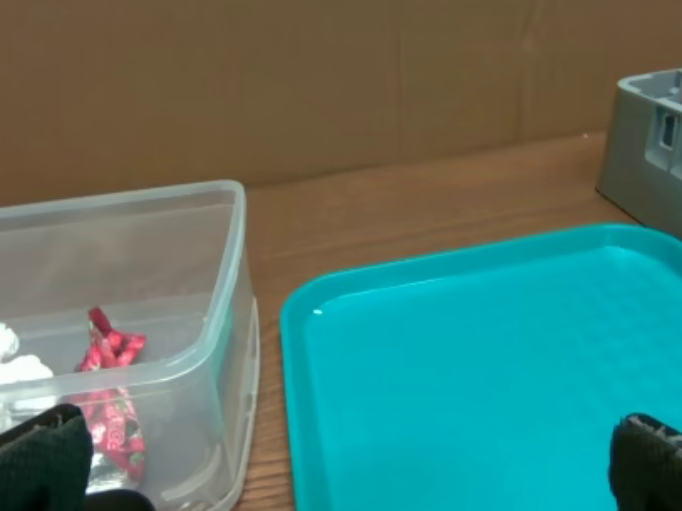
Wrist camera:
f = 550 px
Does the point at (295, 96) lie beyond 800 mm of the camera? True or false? False.
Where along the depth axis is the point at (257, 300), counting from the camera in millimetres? Estimated at 431 mm.
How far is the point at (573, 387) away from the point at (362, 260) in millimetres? Around 202 mm.
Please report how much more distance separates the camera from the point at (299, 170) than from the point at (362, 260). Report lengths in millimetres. 157 mm, approximately.
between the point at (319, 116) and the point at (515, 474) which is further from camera That would be the point at (319, 116).
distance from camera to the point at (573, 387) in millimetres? Estimated at 314 mm.
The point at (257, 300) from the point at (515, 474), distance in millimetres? Around 233 mm, point to point.
